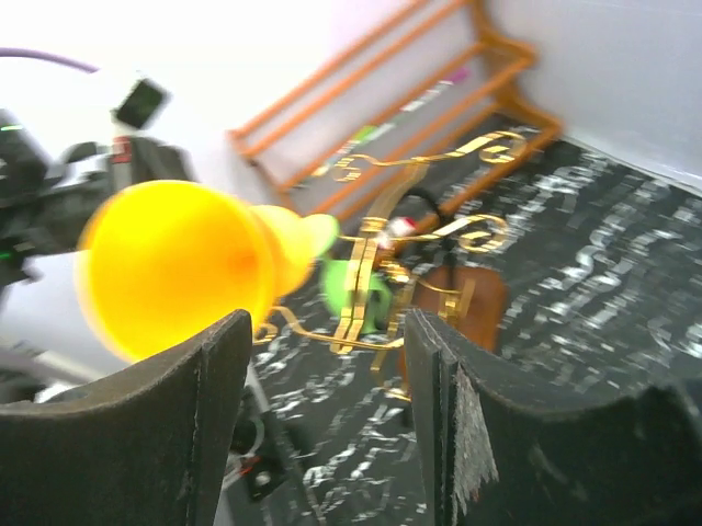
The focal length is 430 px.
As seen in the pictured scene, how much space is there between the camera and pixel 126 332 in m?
0.210

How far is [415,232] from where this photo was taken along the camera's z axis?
78.6cm

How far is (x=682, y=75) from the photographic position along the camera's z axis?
535 mm

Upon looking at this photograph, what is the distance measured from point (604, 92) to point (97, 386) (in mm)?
774

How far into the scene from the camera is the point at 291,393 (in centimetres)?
74.1

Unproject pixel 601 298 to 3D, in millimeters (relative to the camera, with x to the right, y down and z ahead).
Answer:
(342, 43, 586)

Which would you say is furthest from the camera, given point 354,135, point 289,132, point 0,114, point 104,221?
point 354,135

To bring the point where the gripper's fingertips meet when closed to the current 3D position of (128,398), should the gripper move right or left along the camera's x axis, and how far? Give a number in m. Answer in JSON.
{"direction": "left", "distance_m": 0.029}

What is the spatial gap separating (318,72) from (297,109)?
69 millimetres

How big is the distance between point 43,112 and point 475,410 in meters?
0.741

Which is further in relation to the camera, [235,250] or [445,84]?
[445,84]

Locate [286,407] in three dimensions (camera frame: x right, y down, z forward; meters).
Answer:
(-0.110, 0.238, 0.732)

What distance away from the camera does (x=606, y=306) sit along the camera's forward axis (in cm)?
57.8

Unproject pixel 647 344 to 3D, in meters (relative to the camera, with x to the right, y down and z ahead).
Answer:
(0.367, 0.096, 0.529)

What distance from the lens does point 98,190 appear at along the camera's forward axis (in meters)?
0.333

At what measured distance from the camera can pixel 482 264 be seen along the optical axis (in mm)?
706

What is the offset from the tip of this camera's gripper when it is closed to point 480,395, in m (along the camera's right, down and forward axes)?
(0.031, 0.006, -0.072)

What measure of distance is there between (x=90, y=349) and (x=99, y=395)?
913 mm

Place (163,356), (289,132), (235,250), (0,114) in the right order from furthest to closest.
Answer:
(289,132) → (0,114) → (235,250) → (163,356)

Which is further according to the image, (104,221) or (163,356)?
(104,221)

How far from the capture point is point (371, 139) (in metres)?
0.782

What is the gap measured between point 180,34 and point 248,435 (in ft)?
2.039

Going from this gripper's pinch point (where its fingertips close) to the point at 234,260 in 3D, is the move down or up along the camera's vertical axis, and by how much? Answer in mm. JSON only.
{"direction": "up", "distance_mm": 21}

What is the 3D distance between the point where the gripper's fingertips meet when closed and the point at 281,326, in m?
0.713

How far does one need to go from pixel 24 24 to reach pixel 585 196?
0.830 metres

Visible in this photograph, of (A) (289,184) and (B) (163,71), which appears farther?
(A) (289,184)

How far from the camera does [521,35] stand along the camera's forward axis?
0.717m
